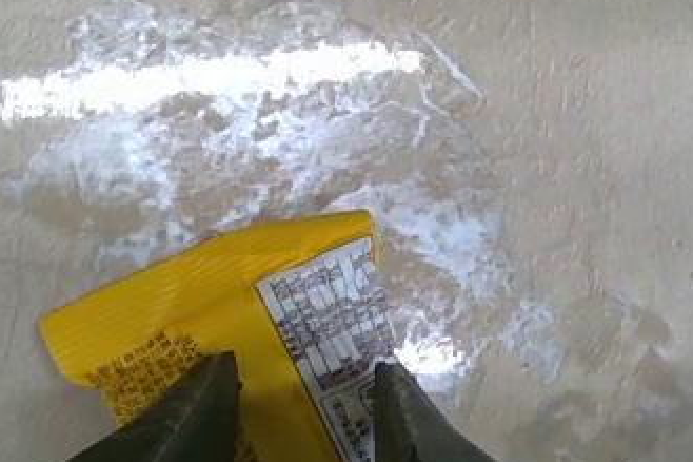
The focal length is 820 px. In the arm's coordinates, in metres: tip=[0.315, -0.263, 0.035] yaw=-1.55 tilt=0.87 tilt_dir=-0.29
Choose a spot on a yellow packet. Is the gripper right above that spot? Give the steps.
Yellow packet: at (285, 296)
Going straight down, the gripper lands at: (291, 374)
Error right in the image ≈ -0.001 m
Error up in the image ≈ 0.014 m
Image right, in the arm's axes = (cos(yaw), sin(yaw)) = (cos(-1.55), sin(-1.55)) = (0.021, -1.000)
Image up, in the arm's axes = (-sin(yaw), cos(yaw)) = (1.000, 0.021)
Move = error right × image right + error up × image up = -0.001 × (0.021, -1.000) + 0.014 × (1.000, 0.021) = (0.014, 0.001) m
New position = tip + move = (0.315, -0.263) + (0.014, 0.001) = (0.329, -0.262) m
Distance to move = √(0.014² + 0.001²) = 0.014 m
Lined up (within 0.02 m)? 0.014 < 0.02, so yes
